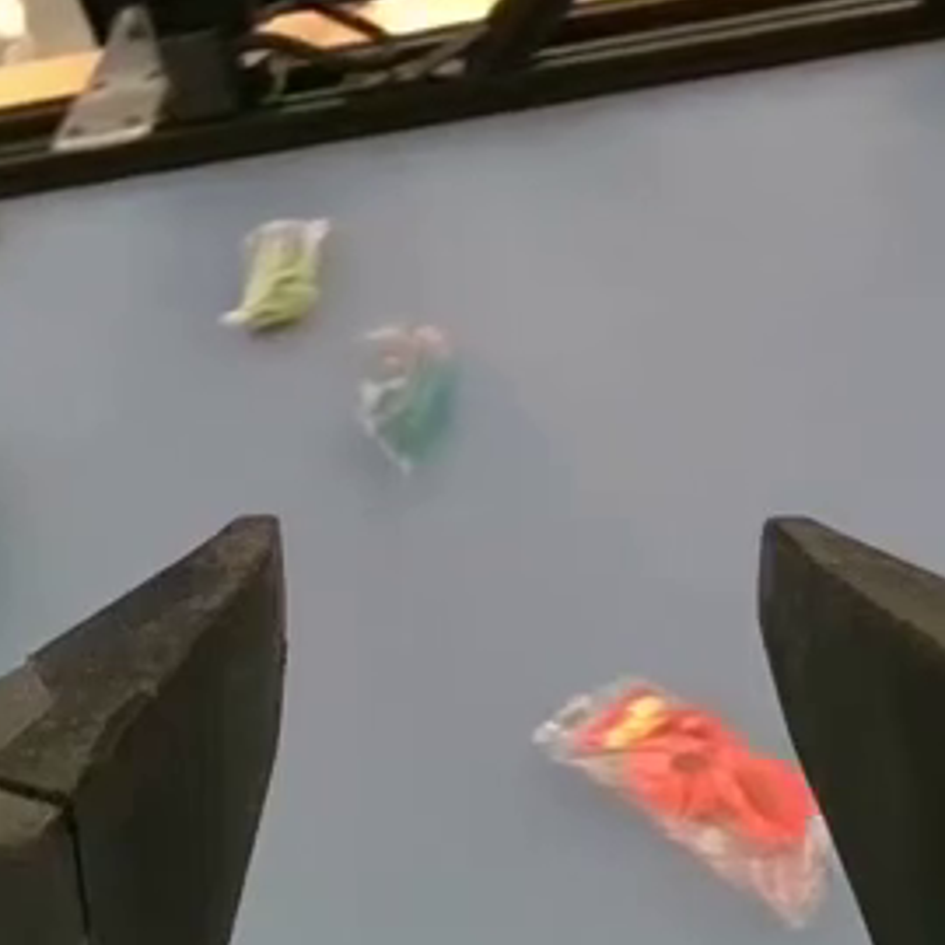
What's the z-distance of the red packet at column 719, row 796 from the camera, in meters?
Around 0.259 m

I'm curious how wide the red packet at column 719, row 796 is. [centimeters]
Around 2.8 cm

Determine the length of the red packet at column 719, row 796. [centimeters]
Around 6.7 cm

